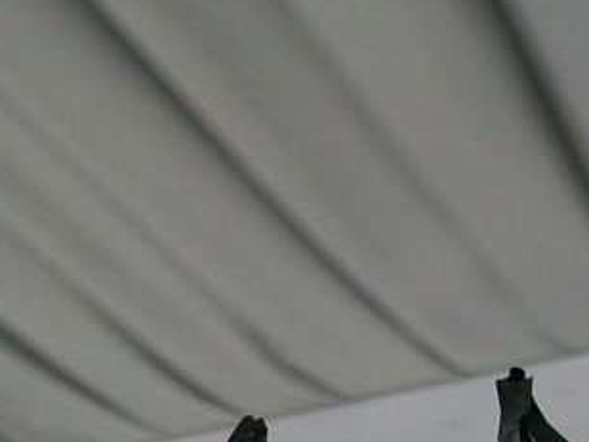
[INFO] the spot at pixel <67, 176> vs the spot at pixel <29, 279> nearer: the spot at pixel <67, 176>
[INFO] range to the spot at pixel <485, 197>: 16 inches
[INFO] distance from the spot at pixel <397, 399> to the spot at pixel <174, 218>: 9 inches
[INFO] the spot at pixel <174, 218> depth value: 20 inches
